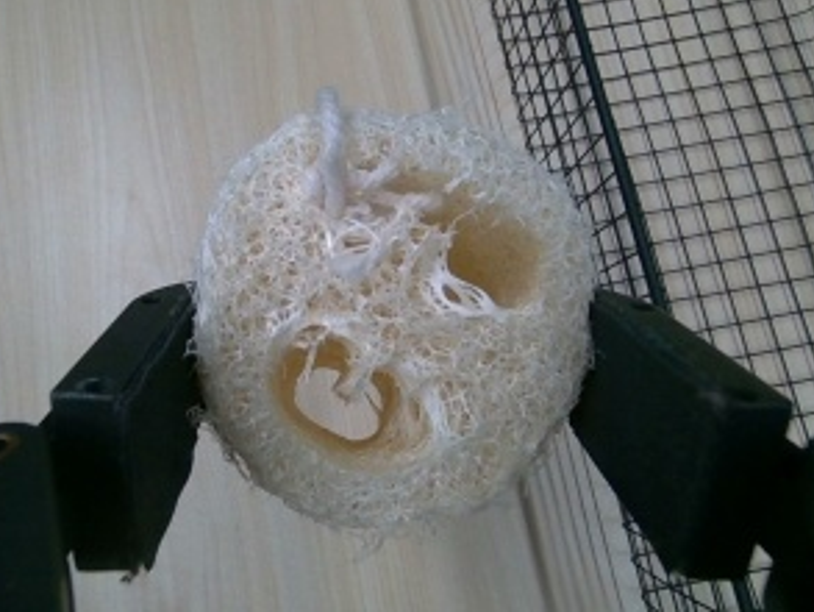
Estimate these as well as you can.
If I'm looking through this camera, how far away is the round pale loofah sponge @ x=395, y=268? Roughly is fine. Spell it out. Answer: three inches
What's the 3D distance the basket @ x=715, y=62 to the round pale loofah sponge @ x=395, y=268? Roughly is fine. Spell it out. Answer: eleven inches
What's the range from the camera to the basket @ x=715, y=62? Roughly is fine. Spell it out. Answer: eleven inches
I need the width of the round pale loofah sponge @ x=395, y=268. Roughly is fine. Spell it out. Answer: two inches
